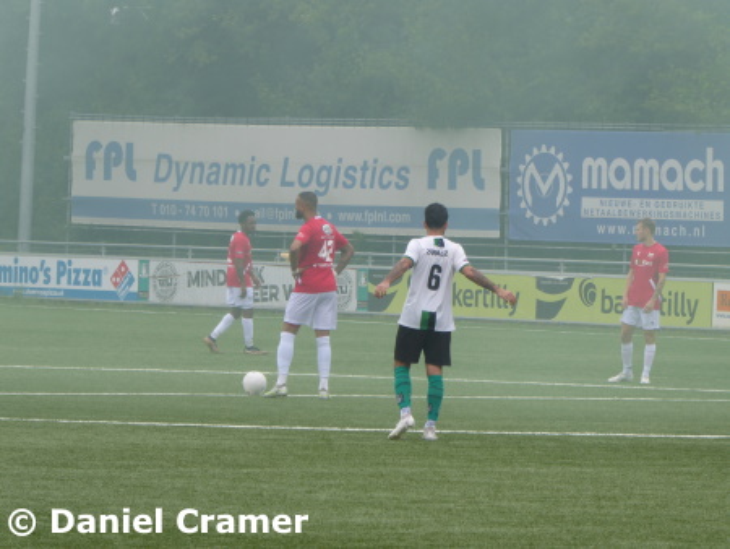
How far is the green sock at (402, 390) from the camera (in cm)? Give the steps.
Edges: (402, 365), (403, 409)
Actual span ~ 33.7 cm
Apparent span = sqrt((403 - 402)**2 + (409 - 365)**2) = 44 px
Focal length ~ 6740 px
Distance = focal length * actual span / apparent span = 6740 * 33.7 / 44 = 5162.2 cm
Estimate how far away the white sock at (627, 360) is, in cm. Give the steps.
Edges: (626, 343), (626, 373)
Actual span ~ 33.8 cm
Apparent span = 373 - 343 = 30 px
Distance = focal length * actual span / apparent span = 6740 * 33.8 / 30 = 7593.7 cm
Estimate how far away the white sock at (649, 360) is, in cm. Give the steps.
Edges: (651, 344), (646, 376)
Actual span ~ 35.4 cm
Apparent span = sqrt((651 - 646)**2 + (376 - 344)**2) = 32 px
Distance = focal length * actual span / apparent span = 6740 * 35.4 / 32 = 7456.1 cm
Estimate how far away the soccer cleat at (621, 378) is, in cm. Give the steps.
Edges: (607, 379), (632, 376)
Actual span ~ 27.7 cm
Apparent span = sqrt((632 - 607)**2 + (379 - 376)**2) = 25 px
Distance = focal length * actual span / apparent span = 6740 * 27.7 / 25 = 7467.9 cm
